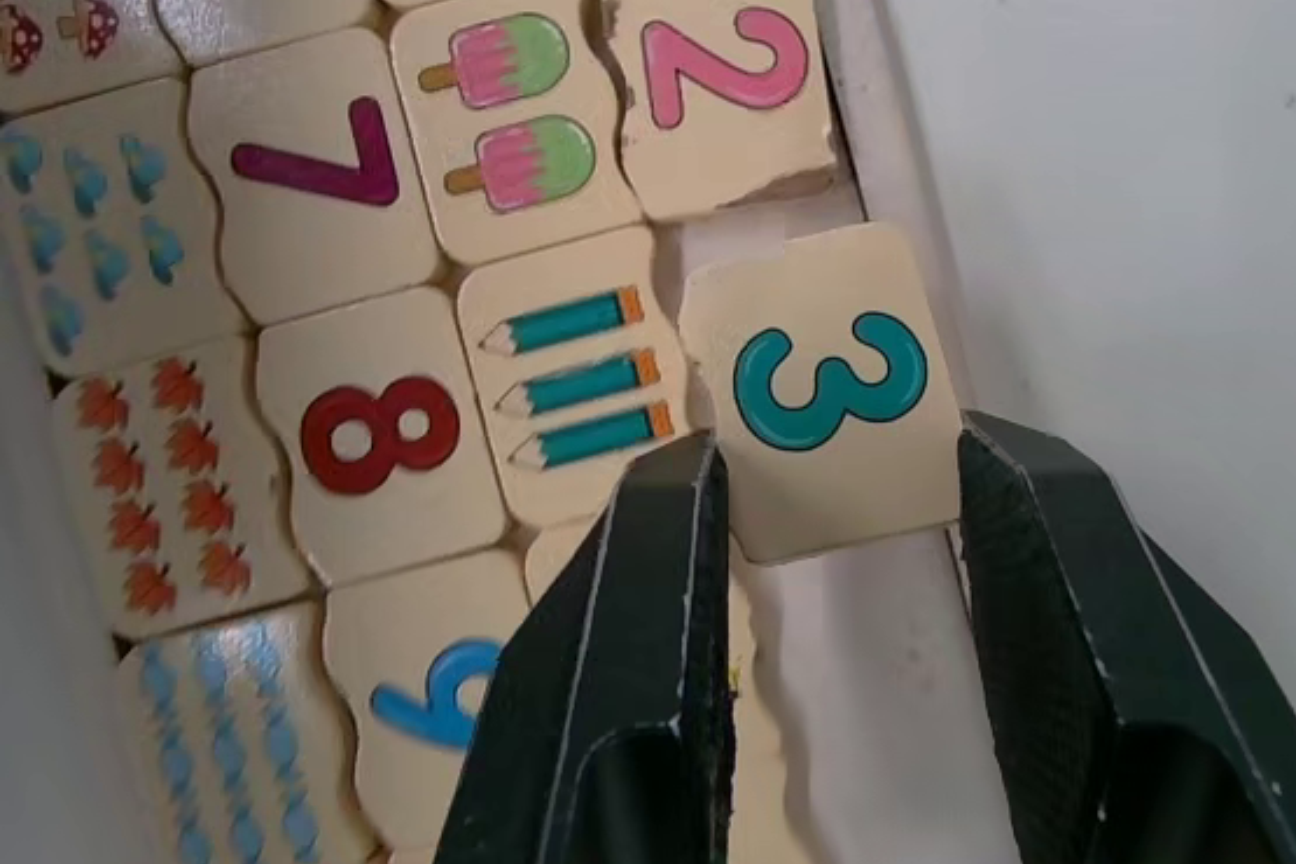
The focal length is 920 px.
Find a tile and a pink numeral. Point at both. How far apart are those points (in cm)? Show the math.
Tile: pixel (297, 129), depth ≈ 12.3 cm
Pink numeral: pixel (678, 59), depth ≈ 12.3 cm
Difference across the image ≈ 5.2 cm
Depth difference = 12.3 − 12.3 = 0.0 cm
Distance = √(difference across the image² + depth difference²) = √(5.2² + 0.0²) = 5.2 cm
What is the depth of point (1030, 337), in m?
0.128
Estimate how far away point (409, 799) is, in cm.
12.4
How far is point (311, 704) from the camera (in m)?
0.124
